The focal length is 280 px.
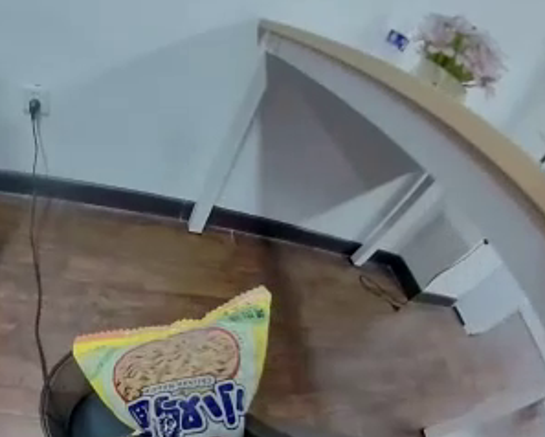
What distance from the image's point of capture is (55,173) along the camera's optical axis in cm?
77.9

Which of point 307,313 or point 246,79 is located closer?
point 246,79

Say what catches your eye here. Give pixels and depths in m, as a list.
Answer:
- yellow snack packet (175, 380): 0.081 m

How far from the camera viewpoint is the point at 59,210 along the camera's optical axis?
2.608ft

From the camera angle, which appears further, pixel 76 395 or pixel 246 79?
pixel 246 79

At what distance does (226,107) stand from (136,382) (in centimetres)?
88.4

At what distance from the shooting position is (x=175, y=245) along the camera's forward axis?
0.955 m

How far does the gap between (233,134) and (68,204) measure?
0.634 m

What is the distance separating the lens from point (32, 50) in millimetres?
543

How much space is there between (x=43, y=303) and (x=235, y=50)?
88.2cm

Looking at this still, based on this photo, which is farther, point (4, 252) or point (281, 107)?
point (281, 107)

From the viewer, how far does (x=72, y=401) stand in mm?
410

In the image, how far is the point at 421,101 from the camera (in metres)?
0.283

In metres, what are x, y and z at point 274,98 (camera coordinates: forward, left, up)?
(0.884, -0.017, 0.375)

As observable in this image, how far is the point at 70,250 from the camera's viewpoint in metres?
0.703

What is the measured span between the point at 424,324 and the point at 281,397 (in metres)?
1.153

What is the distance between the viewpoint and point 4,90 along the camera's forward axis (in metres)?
0.558

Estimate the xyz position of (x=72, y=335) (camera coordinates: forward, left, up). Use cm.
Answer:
(52.3, 49.2, -27.9)
